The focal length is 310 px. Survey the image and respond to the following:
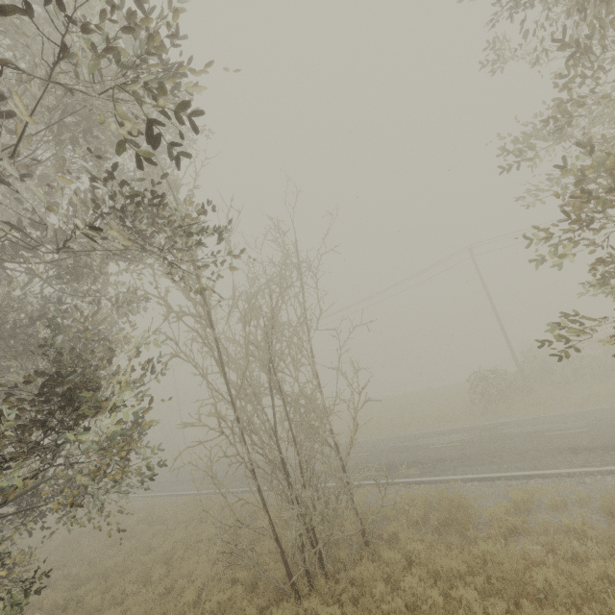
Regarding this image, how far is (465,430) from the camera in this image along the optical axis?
17219 millimetres

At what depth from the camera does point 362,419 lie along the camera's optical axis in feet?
95.7

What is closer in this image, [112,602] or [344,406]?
[112,602]

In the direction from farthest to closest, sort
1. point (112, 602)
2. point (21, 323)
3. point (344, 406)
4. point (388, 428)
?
point (344, 406) → point (388, 428) → point (112, 602) → point (21, 323)

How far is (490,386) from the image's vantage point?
21203 mm

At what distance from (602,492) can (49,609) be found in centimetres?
1771

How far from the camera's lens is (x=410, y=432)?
20625mm

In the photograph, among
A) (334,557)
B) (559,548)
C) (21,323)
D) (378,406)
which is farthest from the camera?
(378,406)

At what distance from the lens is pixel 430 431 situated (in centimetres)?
1894

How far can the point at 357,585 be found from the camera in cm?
721

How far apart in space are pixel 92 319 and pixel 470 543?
36.6ft

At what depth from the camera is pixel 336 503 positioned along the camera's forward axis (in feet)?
27.3

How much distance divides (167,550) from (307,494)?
8.39 m

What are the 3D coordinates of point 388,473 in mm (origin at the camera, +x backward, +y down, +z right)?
(-14031, 7564, 3705)

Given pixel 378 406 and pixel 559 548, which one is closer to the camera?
pixel 559 548

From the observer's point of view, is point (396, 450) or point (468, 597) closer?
point (468, 597)

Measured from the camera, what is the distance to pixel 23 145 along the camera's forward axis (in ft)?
10.1

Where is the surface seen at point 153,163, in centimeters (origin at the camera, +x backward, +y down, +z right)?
(-321, -150, -161)

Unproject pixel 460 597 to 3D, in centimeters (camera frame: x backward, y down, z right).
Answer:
(-662, 623, 330)

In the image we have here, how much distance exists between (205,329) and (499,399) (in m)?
19.9

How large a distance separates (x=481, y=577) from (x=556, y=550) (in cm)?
202

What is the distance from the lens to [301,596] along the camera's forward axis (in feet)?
25.3

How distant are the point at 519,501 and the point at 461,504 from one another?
1556 millimetres
